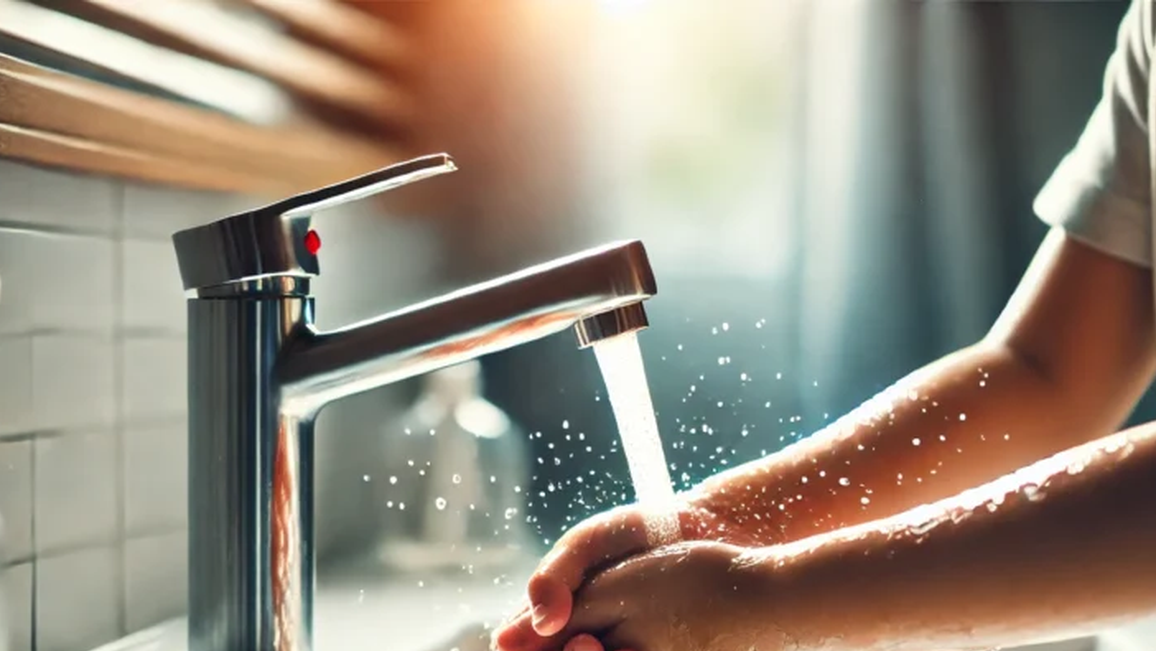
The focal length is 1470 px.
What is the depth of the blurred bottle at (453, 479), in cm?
110.1
